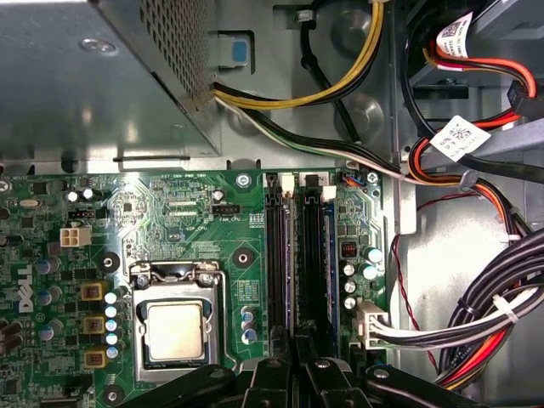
Operator: What's the 3D distance point 172,195 to point 18,118? Give it in inches.
Robot: Roughly 3.5 in
Operator: What's the 3D distance point 16,150 to point 271,232? Give it in inches.
Robot: Roughly 5.1 in
Operator: What's the 3D distance point 303,225 to point 498,27? Give it in inches.
Robot: Roughly 4.6 in
Operator: is point 303,225 nearer to camera compared to point 498,27
Robot: No
Operator: Please report the distance between the lens and point 16,150. Give it in inches.
Robot: Roughly 6.2 in
Operator: Camera-to-point 271,232 range? Give it in inches.
Robot: Roughly 7.2 in
Operator: Is point 172,195 more in the foreground than point 18,118?
Robot: No
